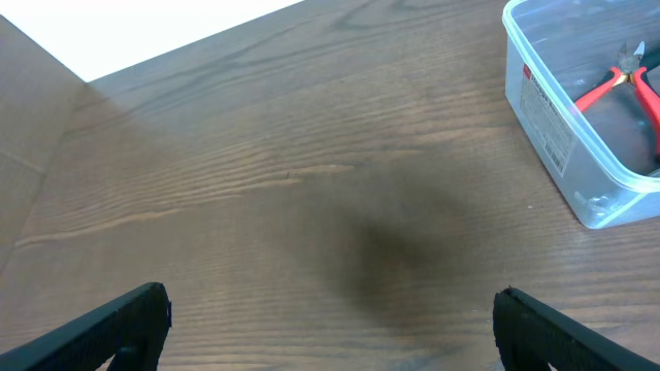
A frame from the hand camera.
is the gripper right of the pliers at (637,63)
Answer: no
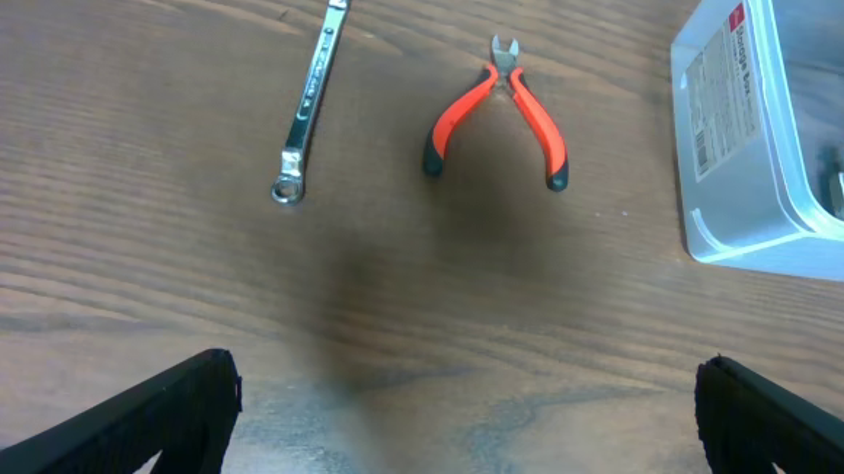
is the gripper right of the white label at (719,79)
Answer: no
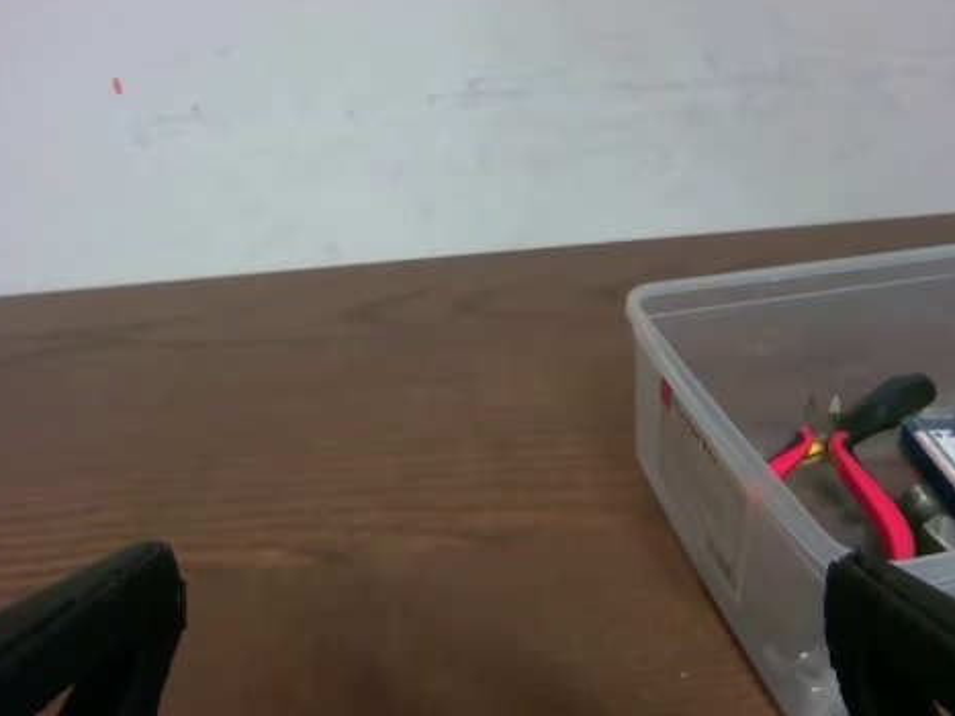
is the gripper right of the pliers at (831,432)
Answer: no
